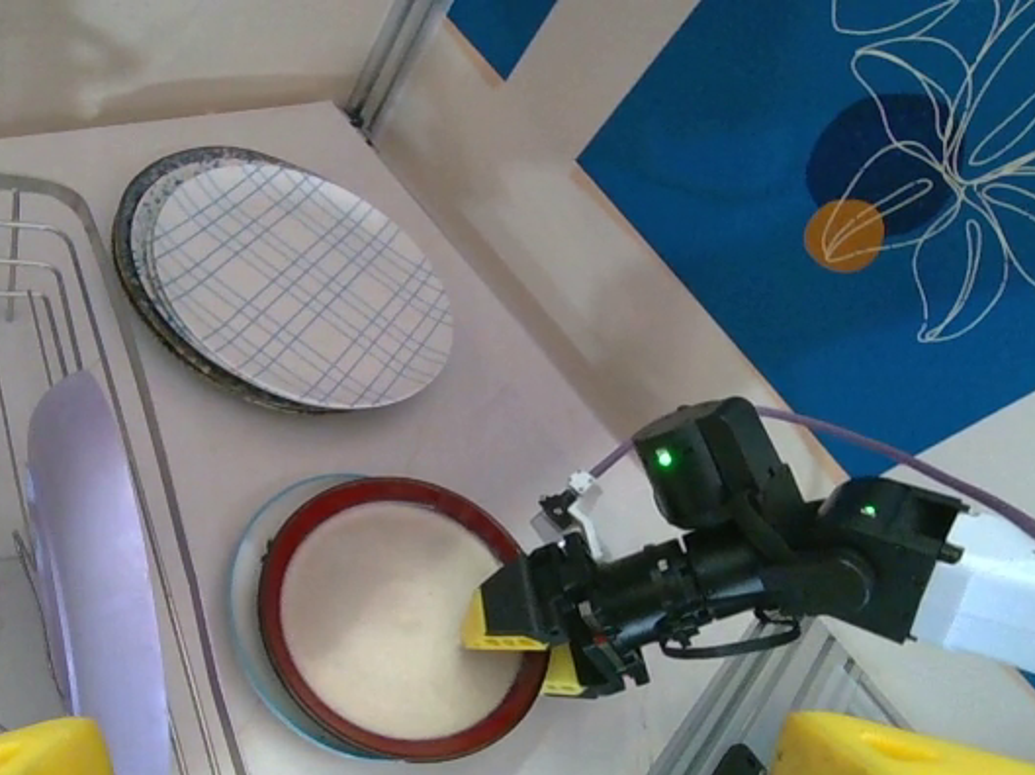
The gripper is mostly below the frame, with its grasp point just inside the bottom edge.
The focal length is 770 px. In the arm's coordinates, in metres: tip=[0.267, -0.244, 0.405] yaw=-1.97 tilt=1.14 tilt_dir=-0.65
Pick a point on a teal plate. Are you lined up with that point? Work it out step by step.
Teal plate: at (255, 648)
Where the gripper would land if lowered straight down: below the picture
Offset right in the picture ≈ 0.067 m
Offset up in the picture ≈ 0.167 m
Picture right, in the arm's axes = (cos(yaw), sin(yaw)) = (cos(-1.97), sin(-1.97)) = (-0.389, -0.921)
Picture up, in the arm's axes = (-sin(yaw), cos(yaw)) = (0.921, -0.389)
Move = offset right × picture right + offset up × picture up = 0.067 × (-0.389, -0.921) + 0.167 × (0.921, -0.389) = (0.128, -0.127) m
New position = tip + move = (0.267, -0.244) + (0.128, -0.127) = (0.395, -0.371) m
Distance to move = √(0.128² + (-0.127)²) = 0.180 m
Lined up (within 0.02 m)? 0.180 ≥ 0.02, so no
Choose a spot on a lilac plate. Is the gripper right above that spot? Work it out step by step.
Lilac plate: at (94, 570)
Where the gripper would land if lowered straight down: below the picture
Offset right in the picture ≈ -0.040 m
Offset up in the picture ≈ 0.109 m
Picture right, in the arm's axes = (cos(yaw), sin(yaw)) = (cos(-1.97), sin(-1.97)) = (-0.389, -0.921)
Picture up, in the arm's axes = (-sin(yaw), cos(yaw)) = (0.921, -0.389)
Move = offset right × picture right + offset up × picture up = -0.040 × (-0.389, -0.921) + 0.109 × (0.921, -0.389) = (0.116, -0.006) m
New position = tip + move = (0.267, -0.244) + (0.116, -0.006) = (0.383, -0.250) m
Distance to move = √(0.116² + (-0.006)²) = 0.116 m
Lined up (within 0.02 m)? 0.116 ≥ 0.02, so no
